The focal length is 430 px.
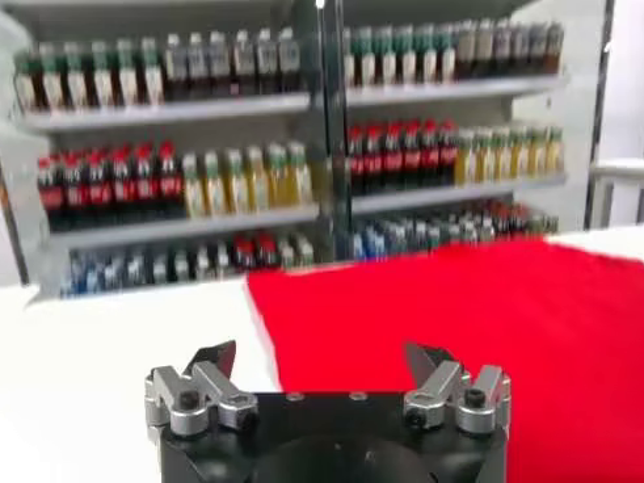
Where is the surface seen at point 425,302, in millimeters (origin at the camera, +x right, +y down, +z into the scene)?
(108, 64, 462)

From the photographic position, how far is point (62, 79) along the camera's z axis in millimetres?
1043

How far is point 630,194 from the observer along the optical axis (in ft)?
8.211

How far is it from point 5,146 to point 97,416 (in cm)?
125.5

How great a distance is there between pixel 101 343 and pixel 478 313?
374mm

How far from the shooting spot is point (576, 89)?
5.410ft

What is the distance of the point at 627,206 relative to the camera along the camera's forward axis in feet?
8.268

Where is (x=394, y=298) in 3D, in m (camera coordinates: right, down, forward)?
(0.077, 0.061, 0.472)

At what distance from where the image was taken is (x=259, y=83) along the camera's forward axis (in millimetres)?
1201

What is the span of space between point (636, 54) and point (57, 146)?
2.691m

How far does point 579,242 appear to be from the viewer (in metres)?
0.623

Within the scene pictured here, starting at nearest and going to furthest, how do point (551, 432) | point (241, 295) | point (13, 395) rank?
point (551, 432)
point (13, 395)
point (241, 295)

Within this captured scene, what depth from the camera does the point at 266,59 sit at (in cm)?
118.0

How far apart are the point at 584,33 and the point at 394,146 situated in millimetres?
902

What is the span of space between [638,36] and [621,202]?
2.764 feet

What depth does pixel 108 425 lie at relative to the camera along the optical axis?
0.306 meters

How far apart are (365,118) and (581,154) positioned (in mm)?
912

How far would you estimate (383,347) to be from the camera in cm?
38.3

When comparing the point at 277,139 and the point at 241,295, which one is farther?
the point at 277,139

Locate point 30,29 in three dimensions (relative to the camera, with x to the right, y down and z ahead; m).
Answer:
(-0.821, -0.597, 1.163)

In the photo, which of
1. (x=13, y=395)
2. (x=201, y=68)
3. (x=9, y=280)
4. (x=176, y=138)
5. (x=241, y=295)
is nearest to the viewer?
(x=13, y=395)

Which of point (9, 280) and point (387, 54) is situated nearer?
point (387, 54)

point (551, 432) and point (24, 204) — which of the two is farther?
point (24, 204)
